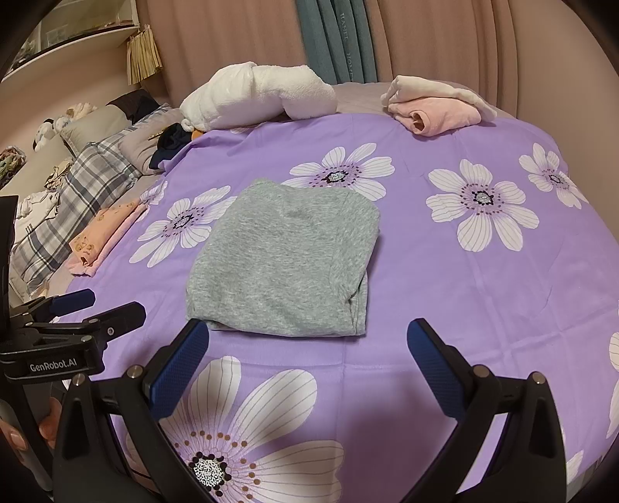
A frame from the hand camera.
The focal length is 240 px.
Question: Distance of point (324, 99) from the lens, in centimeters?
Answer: ~52.4 cm

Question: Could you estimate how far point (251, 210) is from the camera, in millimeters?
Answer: ~295 mm

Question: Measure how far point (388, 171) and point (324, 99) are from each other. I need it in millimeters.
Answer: ~280 mm

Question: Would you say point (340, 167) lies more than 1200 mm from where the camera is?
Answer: no

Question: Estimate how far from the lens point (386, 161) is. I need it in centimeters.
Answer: ~45.2 cm

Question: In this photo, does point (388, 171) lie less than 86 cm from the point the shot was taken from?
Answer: yes

